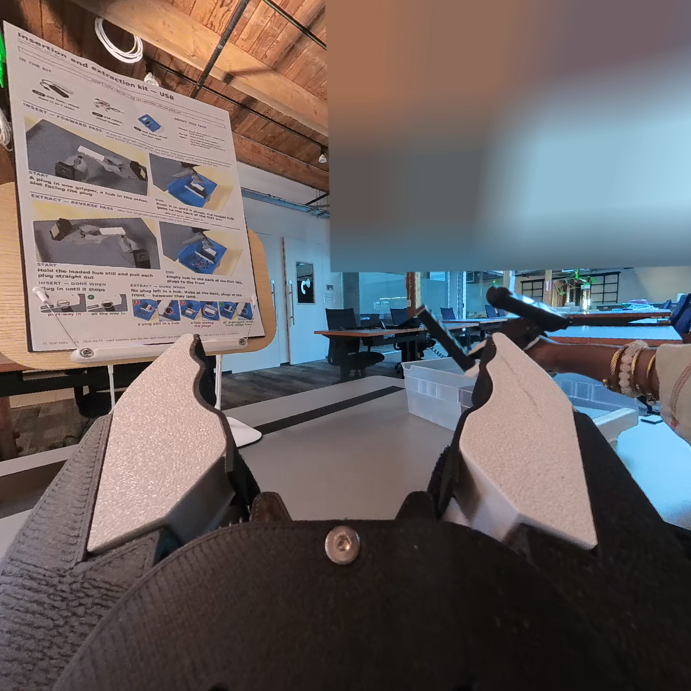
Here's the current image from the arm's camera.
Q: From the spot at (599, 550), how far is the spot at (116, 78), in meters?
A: 0.719 meters
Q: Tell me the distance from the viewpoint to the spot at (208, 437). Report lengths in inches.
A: 2.9 inches
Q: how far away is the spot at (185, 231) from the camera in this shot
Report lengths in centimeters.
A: 46.1 centimeters
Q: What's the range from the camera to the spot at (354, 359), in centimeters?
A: 311.5 centimeters
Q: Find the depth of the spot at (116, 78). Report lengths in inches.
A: 17.6 inches
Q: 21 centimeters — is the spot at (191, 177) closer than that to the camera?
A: Nope
